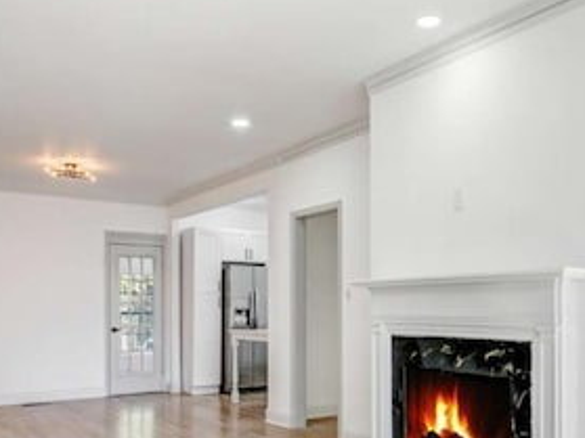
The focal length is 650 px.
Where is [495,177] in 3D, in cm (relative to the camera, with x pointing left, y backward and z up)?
(-115, -358, 23)

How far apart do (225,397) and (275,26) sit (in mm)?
6201

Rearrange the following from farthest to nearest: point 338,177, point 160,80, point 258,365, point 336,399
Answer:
point 258,365 > point 336,399 > point 338,177 > point 160,80

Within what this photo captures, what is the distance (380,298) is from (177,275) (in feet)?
19.1

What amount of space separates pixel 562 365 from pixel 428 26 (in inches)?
79.5

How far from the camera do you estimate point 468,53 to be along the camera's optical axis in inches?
151

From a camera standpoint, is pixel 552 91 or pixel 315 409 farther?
pixel 315 409

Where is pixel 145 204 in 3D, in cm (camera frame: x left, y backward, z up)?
(207, -968, 18)

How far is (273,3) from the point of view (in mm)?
3569

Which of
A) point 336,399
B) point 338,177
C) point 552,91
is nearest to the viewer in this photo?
point 552,91

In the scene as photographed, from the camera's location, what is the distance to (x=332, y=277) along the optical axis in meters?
7.11

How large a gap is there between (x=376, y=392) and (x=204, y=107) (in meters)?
2.65

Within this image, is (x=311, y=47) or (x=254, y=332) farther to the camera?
(x=254, y=332)

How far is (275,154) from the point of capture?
6840 mm

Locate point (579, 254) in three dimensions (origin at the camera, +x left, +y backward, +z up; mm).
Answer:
(-1418, -3083, -177)

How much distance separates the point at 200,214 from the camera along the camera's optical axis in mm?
9396

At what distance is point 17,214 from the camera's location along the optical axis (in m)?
8.77

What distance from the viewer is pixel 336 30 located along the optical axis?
3.87 meters

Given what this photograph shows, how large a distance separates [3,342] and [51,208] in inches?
71.7

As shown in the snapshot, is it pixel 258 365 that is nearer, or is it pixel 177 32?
pixel 177 32

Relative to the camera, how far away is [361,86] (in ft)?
15.7

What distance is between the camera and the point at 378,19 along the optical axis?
3.70 metres

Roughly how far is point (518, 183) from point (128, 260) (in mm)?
7068
